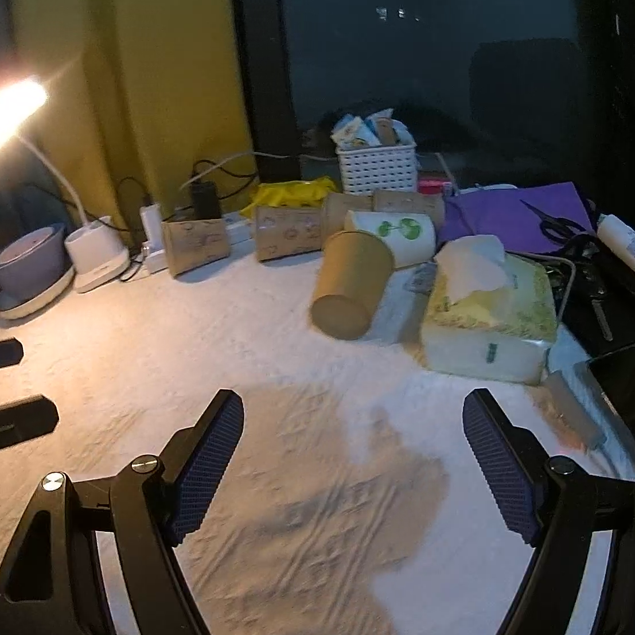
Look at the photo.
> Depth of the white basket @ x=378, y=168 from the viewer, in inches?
16.9 inches
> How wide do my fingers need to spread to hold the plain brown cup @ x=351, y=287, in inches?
2.2 inches
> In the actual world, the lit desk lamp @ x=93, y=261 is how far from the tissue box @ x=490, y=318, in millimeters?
551 millimeters
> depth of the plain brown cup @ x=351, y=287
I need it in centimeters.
27.7 centimeters
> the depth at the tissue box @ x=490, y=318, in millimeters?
218 millimeters
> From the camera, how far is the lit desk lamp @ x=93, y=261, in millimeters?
444 millimeters
